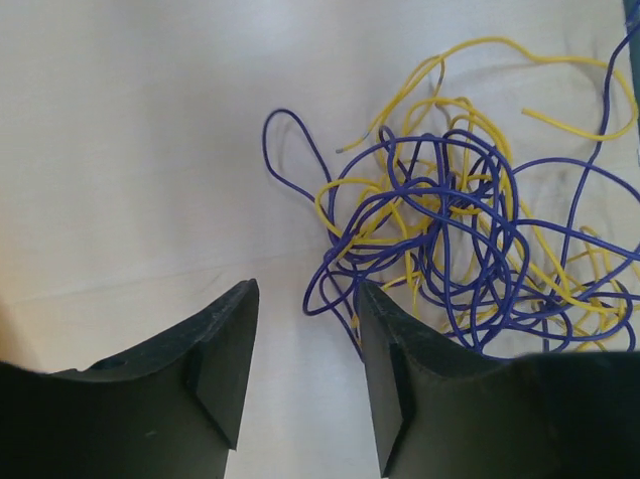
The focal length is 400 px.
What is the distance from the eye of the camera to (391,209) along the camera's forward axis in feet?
0.601

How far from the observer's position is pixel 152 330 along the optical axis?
21.1cm

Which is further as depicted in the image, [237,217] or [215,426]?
[237,217]

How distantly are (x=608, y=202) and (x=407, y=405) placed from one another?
6.27 inches

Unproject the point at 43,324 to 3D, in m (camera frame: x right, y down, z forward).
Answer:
(-0.155, 0.048, 0.219)

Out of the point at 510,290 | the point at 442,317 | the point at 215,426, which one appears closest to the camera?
the point at 215,426

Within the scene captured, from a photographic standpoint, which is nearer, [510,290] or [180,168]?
[510,290]

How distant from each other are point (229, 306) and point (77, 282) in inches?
5.58

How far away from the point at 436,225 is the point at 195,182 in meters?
0.120

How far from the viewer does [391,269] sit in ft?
0.629

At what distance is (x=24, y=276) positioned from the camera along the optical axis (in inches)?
8.54

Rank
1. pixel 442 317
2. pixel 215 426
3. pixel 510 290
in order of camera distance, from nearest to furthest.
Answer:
pixel 215 426, pixel 510 290, pixel 442 317

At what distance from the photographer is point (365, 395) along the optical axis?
201 mm

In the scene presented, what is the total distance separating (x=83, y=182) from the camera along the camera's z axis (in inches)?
8.16

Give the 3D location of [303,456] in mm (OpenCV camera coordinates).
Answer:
(-9, 116, 209)

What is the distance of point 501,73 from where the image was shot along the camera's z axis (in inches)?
7.03

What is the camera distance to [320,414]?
0.673 ft

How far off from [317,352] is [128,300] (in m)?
0.106

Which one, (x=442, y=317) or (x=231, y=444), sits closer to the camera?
(x=231, y=444)

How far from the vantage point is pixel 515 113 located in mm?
180

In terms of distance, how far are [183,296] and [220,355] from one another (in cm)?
10.9

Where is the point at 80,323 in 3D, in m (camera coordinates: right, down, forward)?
(-0.133, 0.046, 0.216)

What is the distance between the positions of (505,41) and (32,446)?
0.209 meters
